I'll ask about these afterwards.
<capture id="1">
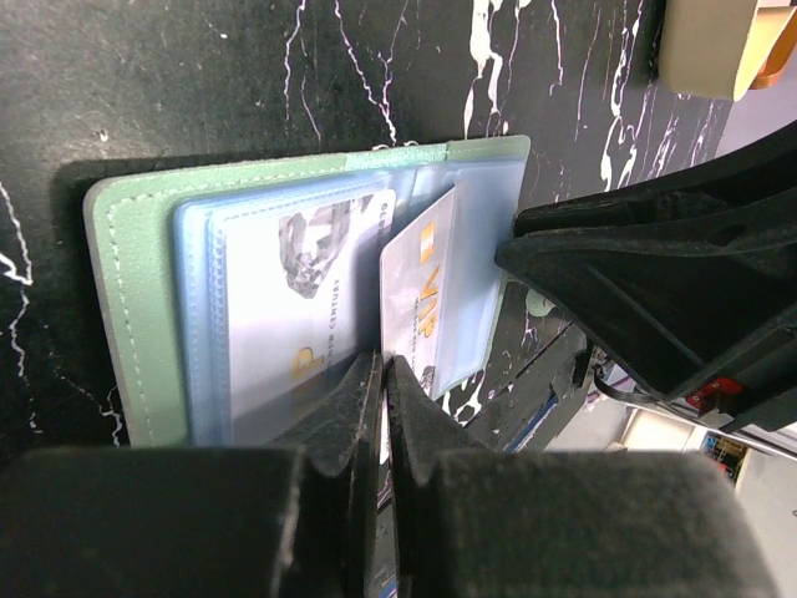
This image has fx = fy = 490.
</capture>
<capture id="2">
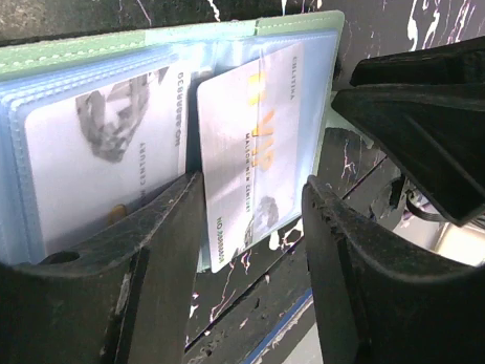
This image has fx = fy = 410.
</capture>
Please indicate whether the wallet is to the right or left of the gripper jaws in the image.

left

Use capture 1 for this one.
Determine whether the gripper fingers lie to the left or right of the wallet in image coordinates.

right

